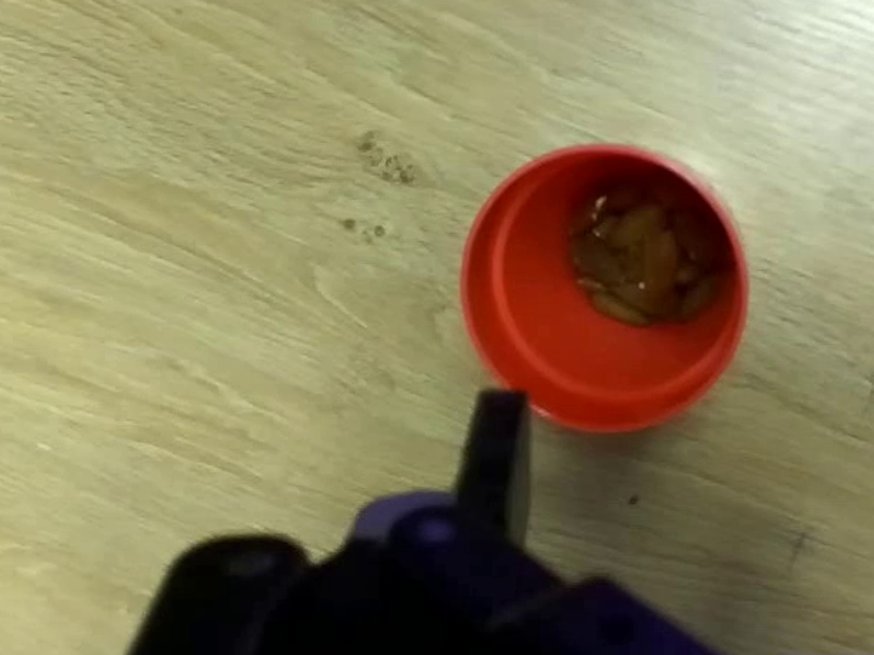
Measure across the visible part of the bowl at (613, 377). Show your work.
Real size ≈ 7.9 cm
Opposite edges: (604, 144), (604, 431)
Size in the image = 431 - 144 = 287 px
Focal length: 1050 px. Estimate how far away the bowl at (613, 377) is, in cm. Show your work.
Depth = focal length · real size / size in the image = 1050 · 7.9 / 287 = 28.9 cm
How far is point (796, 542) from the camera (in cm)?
38.5
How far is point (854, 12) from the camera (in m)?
0.341
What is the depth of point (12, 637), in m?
0.460
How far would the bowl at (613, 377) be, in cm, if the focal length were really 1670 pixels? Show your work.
Depth = focal length · real size / size in the image = 1670 · 7.9 / 287 = 46.0 cm
